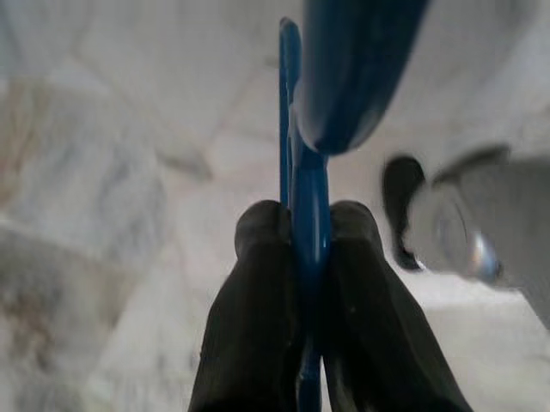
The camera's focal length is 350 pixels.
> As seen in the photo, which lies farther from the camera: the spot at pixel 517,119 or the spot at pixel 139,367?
the spot at pixel 139,367
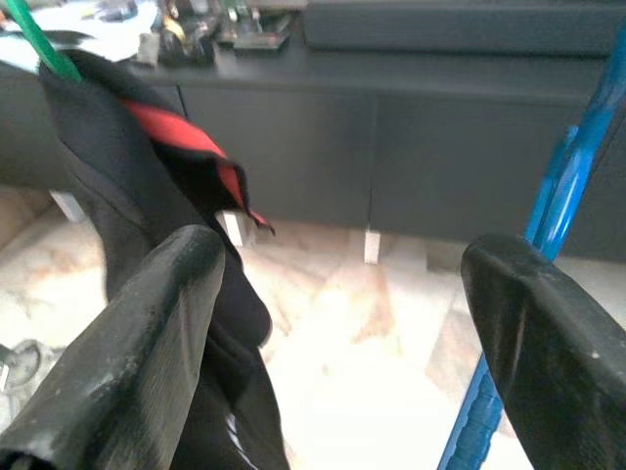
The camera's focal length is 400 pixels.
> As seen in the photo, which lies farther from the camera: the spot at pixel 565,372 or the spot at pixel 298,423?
the spot at pixel 298,423
